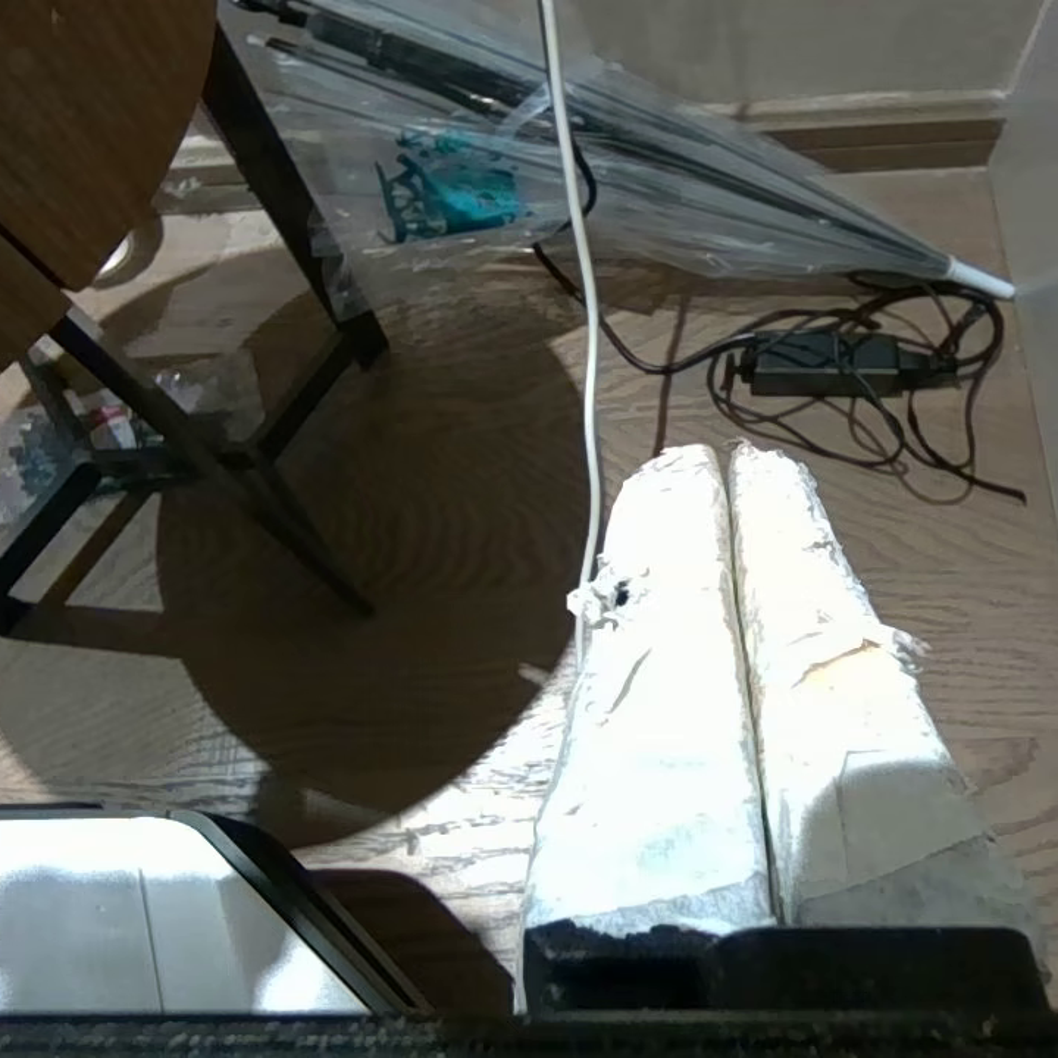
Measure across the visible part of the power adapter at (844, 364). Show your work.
Real size ≈ 15.8 cm
Edge pixels: (739, 362), (935, 366)
Size in the image = √((935 - 739)² + (366 - 362)²) = 196 px
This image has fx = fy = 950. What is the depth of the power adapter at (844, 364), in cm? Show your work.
Depth = focal length · real size / size in the image = 950 · 15.8 / 196 = 76.6 cm
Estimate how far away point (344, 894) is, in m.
0.702
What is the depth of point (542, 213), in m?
0.681
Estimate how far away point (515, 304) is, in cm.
85.0
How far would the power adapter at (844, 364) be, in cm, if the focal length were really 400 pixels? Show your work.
Depth = focal length · real size / size in the image = 400 · 15.8 / 196 = 32.2 cm
